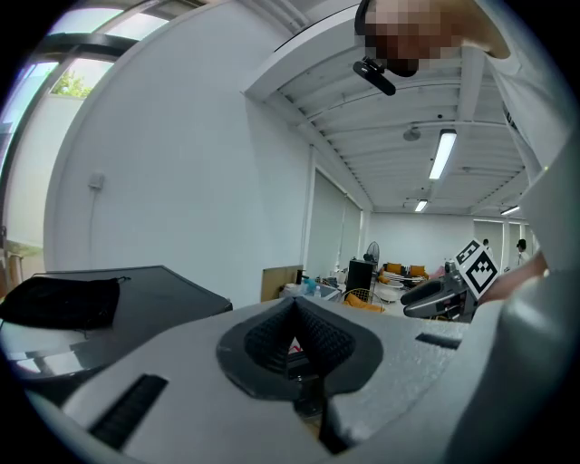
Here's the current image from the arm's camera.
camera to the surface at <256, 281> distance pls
1298 mm

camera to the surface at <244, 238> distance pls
1179 mm

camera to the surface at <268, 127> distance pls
1272 mm

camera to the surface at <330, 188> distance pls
2780 mm

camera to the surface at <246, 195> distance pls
1169 mm

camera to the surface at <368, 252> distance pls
3049 mm

